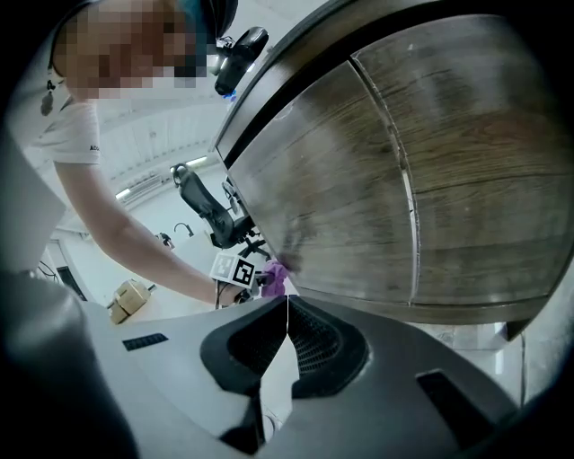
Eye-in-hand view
The surface at 372,139 lies at roughly 5.5 in from the camera.
The surface at 333,139 sits 6.7 in from the camera.
The picture puts the surface at 336,209 at a depth of 9.0 in.
Given the surface at 196,199 and the surface at 379,266, the farther one from the lens is the surface at 196,199.
